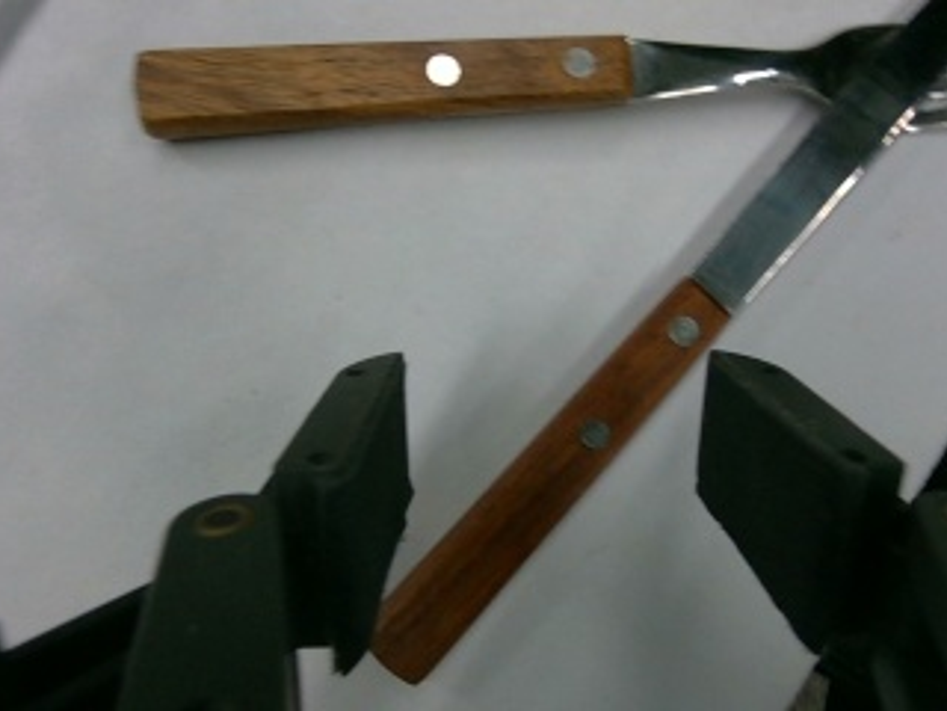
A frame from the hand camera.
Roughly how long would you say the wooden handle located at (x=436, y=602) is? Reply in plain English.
Maybe 10.1 cm.
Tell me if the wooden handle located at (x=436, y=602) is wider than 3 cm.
No.
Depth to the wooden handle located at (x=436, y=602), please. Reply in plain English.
Looks like 13.1 cm.
